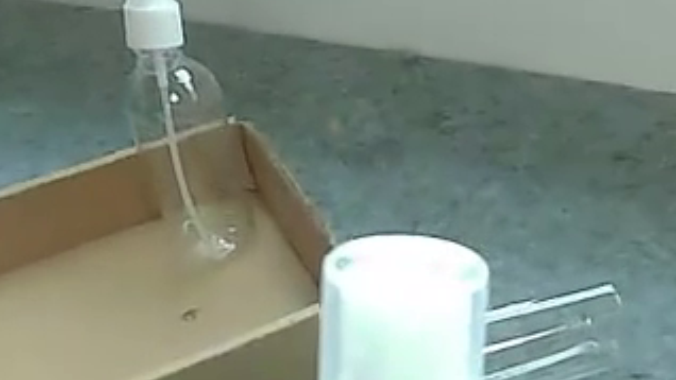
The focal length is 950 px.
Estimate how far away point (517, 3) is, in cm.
54.0
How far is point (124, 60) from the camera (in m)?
0.599
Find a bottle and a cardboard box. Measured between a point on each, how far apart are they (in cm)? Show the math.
Bottle: at (196, 160), depth ~ 41.8 cm
Cardboard box: at (88, 355), depth ~ 41.3 cm
Offset across the image ~ 9.6 cm
Depth offset = 41.8 - 41.3 = 0.5 cm
Total distance = sqrt(offset across the image**2 + depth offset**2) = sqrt(9.6**2 + 0.5**2) = 9.6 cm
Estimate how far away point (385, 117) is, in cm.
53.4
